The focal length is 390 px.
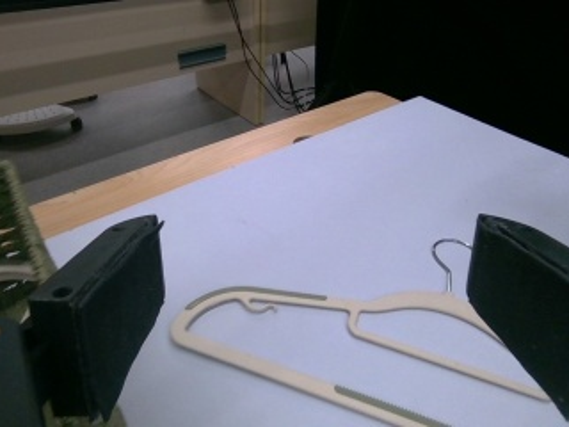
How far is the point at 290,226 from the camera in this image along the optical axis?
1.333 feet

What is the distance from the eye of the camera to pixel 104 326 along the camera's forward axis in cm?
6.8

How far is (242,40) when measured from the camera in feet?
5.101

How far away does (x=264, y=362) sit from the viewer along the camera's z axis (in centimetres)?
28.6

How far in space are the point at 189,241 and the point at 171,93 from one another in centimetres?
187.5

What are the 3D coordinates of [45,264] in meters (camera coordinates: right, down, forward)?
(-0.127, 0.027, 0.200)

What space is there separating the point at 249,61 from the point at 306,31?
31.3 cm

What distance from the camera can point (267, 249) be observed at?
1.242ft

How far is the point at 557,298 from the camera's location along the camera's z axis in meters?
0.071

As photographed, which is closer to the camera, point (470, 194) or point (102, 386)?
point (102, 386)

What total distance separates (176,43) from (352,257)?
131.2 centimetres

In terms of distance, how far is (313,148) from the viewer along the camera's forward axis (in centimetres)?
53.1

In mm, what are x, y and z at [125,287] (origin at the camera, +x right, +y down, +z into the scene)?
(-32, 15, 76)

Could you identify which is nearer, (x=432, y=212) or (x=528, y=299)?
(x=528, y=299)

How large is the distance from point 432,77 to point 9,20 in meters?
1.254

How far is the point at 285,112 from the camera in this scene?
6.172 feet

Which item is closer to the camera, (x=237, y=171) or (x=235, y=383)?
(x=235, y=383)

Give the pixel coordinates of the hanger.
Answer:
(351, 312)
